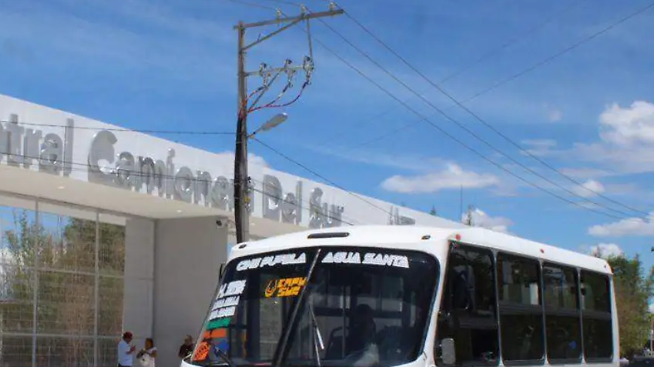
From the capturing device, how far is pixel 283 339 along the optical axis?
30.6ft

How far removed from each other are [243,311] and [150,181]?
17.9 m

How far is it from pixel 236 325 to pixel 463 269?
2.18 m

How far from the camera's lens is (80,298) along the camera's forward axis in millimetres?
30158

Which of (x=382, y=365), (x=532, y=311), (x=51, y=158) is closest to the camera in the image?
(x=382, y=365)

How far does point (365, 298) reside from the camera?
31.4ft

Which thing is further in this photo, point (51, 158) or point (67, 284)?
point (67, 284)

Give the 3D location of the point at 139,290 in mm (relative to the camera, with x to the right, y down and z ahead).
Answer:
(-5543, 3179, 32110)

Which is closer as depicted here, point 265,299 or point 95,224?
point 265,299

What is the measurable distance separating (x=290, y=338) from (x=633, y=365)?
119 ft

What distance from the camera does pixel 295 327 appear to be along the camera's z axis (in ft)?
30.8

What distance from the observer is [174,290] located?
32.0 metres

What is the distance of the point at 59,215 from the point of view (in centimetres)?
2926

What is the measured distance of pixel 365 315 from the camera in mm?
9447

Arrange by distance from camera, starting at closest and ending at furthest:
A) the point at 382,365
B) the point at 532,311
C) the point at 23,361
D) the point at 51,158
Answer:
1. the point at 382,365
2. the point at 532,311
3. the point at 51,158
4. the point at 23,361

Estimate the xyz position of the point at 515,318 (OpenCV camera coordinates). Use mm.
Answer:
(1901, 1381, 11493)

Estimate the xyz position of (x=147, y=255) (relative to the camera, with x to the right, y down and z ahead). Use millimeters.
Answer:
(-5345, 2156, 32347)

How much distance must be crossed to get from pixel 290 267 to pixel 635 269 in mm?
76683

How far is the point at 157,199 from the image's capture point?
92.8 feet

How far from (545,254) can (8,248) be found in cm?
1821

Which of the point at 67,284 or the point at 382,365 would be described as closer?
the point at 382,365

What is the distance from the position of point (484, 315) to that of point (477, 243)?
69cm

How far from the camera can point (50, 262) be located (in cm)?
2903
